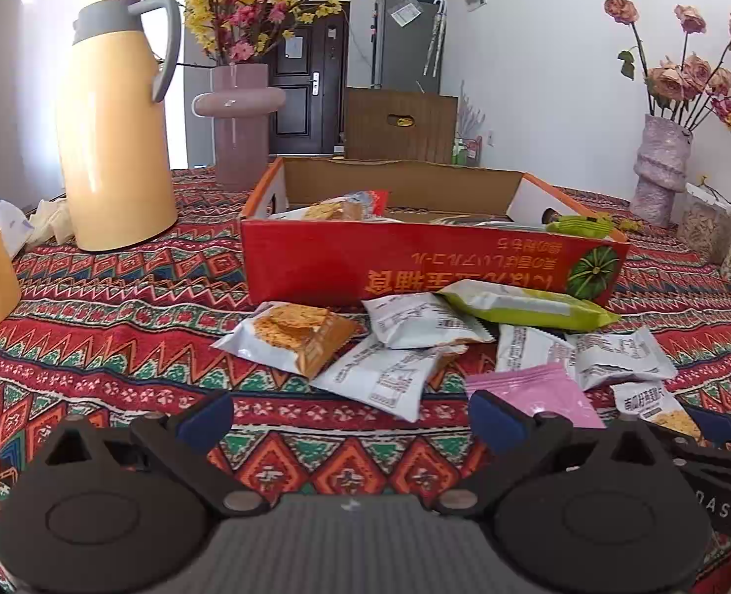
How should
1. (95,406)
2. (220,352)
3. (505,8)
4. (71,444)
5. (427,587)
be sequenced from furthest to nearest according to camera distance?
(505,8)
(220,352)
(95,406)
(71,444)
(427,587)

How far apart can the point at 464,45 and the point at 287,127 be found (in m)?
2.91

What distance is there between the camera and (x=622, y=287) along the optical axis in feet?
1.10

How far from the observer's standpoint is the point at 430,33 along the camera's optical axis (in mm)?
2444

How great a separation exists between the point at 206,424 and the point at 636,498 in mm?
118

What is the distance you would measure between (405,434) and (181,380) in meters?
0.13

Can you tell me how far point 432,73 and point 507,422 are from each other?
126.63 inches

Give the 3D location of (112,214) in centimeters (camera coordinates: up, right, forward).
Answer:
(8.9, -26.9, 32.0)

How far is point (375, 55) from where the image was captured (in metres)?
2.58

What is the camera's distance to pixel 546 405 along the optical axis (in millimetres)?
164

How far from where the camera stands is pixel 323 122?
170.20 inches

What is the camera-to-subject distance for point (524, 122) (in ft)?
4.75

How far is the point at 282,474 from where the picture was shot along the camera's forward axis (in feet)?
0.50

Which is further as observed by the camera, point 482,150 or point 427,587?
point 482,150

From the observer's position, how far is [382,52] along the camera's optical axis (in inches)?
100.34

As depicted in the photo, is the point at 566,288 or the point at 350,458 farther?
the point at 566,288

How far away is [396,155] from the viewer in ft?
3.94

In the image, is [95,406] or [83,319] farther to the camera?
[83,319]

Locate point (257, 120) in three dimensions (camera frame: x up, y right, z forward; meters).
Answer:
(0.267, -0.161, 0.493)

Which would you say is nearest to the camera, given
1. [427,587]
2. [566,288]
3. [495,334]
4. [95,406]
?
[427,587]

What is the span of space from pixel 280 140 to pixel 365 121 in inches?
147.95

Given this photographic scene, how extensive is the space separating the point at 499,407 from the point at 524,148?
1689mm

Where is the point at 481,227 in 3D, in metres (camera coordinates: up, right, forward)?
(0.048, 0.080, 0.242)
